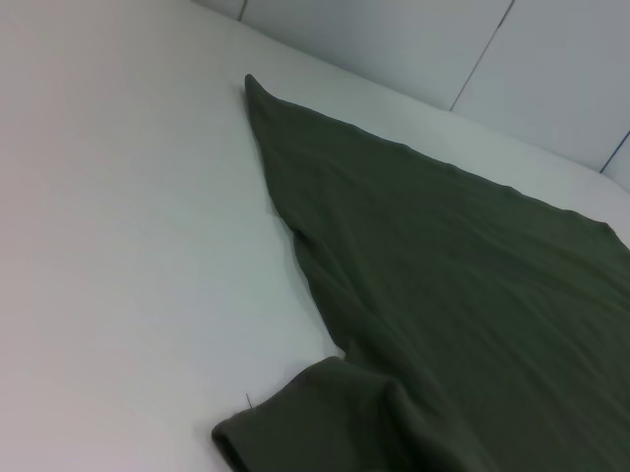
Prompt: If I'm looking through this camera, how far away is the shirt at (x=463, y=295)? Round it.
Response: From the viewpoint of this photo, the shirt at (x=463, y=295) is 43 cm away.

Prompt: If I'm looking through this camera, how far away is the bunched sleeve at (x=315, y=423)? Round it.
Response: From the viewpoint of this photo, the bunched sleeve at (x=315, y=423) is 25 cm away.

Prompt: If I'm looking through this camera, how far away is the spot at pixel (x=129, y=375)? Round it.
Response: From the viewpoint of this photo, the spot at pixel (x=129, y=375) is 23 cm away.

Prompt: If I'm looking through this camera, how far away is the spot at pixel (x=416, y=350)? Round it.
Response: From the viewpoint of this photo, the spot at pixel (x=416, y=350) is 34 cm away.

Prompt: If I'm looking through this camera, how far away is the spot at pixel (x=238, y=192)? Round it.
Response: From the viewpoint of this photo, the spot at pixel (x=238, y=192) is 42 cm away.

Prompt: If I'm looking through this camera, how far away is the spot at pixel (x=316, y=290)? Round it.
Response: From the viewpoint of this photo, the spot at pixel (x=316, y=290) is 35 cm away.

